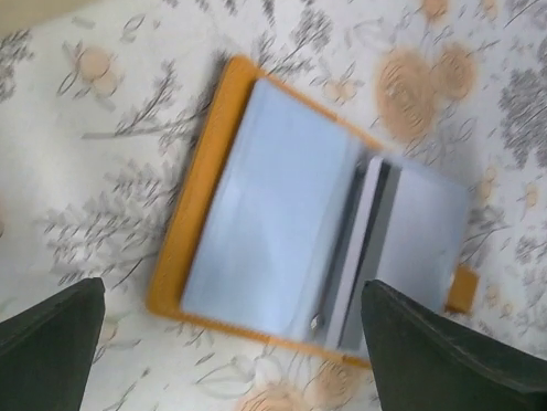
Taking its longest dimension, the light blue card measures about 9.3 centimeters.
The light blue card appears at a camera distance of 19.5 centimeters.
